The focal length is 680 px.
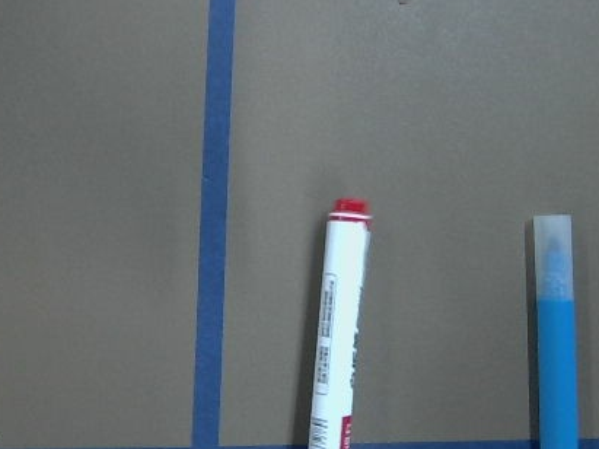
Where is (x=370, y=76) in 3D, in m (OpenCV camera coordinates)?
(0.030, -0.062, 0.279)

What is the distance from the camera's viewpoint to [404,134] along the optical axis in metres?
0.280

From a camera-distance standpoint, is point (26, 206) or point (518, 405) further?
point (518, 405)

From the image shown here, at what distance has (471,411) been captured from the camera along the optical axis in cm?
27.9

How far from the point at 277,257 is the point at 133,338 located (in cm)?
6.2

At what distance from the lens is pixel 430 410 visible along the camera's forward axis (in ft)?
0.909

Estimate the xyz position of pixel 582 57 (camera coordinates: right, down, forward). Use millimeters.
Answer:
(127, -75, 291)

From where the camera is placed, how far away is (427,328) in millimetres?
278

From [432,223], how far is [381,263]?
0.090ft

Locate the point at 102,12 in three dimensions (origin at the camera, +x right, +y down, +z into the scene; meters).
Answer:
(-0.076, -0.083, 0.266)

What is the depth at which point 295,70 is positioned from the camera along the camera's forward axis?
0.902 feet

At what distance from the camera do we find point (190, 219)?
268 mm

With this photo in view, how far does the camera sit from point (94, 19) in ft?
0.871

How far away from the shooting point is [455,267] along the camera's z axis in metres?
0.281

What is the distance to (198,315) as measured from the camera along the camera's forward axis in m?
0.267

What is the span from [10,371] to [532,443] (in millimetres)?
207

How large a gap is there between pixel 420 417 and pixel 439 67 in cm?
14.6

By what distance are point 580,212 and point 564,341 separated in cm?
5.8

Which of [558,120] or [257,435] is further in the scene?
[558,120]

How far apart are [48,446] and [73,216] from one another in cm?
8.4
